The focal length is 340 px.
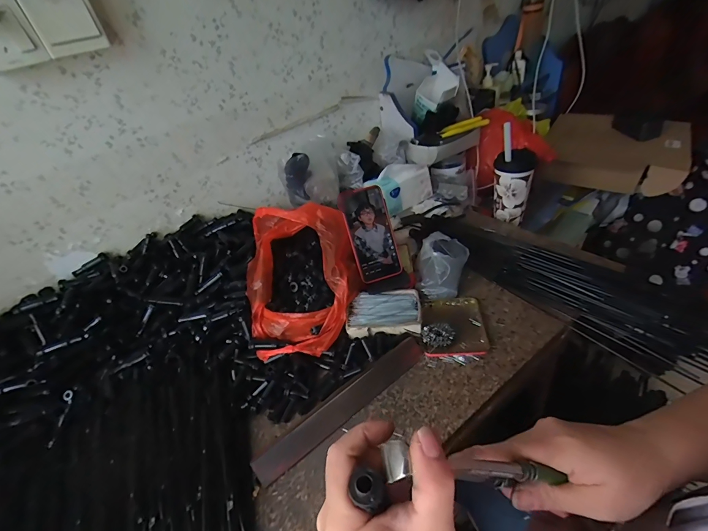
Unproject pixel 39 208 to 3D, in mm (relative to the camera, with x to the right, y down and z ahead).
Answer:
(-571, -103, 624)

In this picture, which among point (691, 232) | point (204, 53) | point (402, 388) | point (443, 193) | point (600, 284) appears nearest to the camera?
point (402, 388)

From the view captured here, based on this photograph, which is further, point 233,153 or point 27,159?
point 233,153

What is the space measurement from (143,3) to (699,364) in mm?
1009

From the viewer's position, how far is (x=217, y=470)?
1.429 ft

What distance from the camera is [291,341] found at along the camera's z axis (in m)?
0.575

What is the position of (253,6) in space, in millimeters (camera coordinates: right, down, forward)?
(-197, -509, 675)

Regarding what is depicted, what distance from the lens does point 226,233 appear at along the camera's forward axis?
753 mm

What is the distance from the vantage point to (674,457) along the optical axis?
23.0cm

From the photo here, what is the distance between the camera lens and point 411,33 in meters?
0.910

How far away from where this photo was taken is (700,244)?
1043mm

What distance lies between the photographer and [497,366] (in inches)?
20.18

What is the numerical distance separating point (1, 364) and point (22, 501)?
0.914 feet

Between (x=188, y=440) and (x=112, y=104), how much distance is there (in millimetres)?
588

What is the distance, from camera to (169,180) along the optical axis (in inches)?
28.75

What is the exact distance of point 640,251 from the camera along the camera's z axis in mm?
1149

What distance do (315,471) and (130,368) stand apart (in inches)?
14.22

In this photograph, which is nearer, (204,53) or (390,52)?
(204,53)

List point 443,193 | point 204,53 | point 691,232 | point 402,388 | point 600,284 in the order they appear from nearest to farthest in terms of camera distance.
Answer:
1. point 402,388
2. point 600,284
3. point 204,53
4. point 443,193
5. point 691,232

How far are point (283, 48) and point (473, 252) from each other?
0.594m

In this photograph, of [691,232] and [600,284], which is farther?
[691,232]

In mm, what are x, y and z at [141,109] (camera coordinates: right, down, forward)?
(-399, -294, 646)

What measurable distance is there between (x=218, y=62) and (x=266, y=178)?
0.845ft
